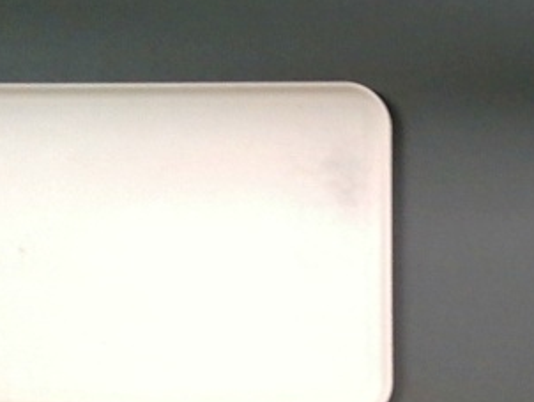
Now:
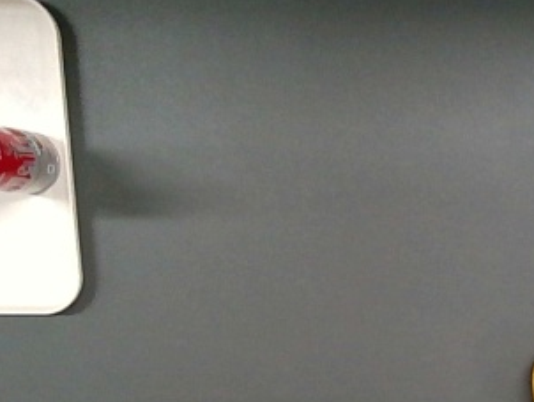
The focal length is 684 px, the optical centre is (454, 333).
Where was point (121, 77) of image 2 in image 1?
[450, 168]
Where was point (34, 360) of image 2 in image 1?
out of view
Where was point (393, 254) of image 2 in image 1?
out of view
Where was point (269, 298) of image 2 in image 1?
out of view
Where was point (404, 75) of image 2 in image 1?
out of view
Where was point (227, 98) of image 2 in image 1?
out of view
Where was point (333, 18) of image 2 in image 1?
out of view
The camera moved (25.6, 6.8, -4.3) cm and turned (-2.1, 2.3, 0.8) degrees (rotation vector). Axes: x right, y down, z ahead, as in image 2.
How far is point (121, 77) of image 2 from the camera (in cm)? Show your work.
Match in image 1: (450, 168)
Lens distortion: small
Corrected for the turn = (450, 168) rotated by (2.1, -2.3, -0.8) degrees = (420, 141)
Shift in x = 420 - 121 = 299 px
Pixels from centre = 420 - 454 = -34 px
Depth = (focal length * move right - pixels from centre * move ahead) / shift = (684 * 25.6 - (-34) * (-4.3)) / 299 = (17510.4 - 146.2) / 299 = 17364.2 / 299 = 58.1 cm
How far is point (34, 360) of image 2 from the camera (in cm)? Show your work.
Match in image 1: out of view, so can't triangulate
Depth ~ 61.7 cm
